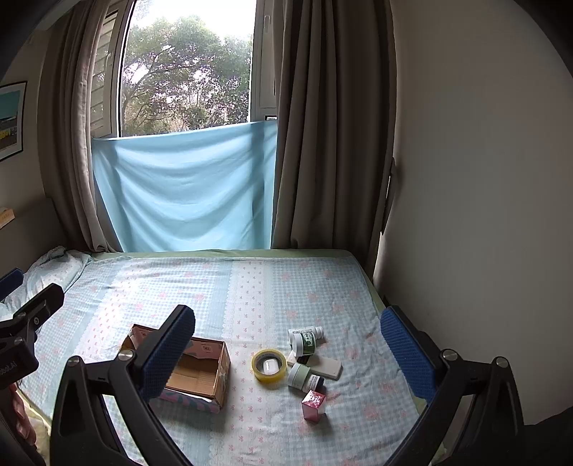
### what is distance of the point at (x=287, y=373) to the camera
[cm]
50 cm

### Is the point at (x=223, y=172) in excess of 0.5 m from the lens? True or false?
True

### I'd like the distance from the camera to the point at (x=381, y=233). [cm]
108 cm

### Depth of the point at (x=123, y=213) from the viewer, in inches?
43 in

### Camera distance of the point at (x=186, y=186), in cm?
107 cm

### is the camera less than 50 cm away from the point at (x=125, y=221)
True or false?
False

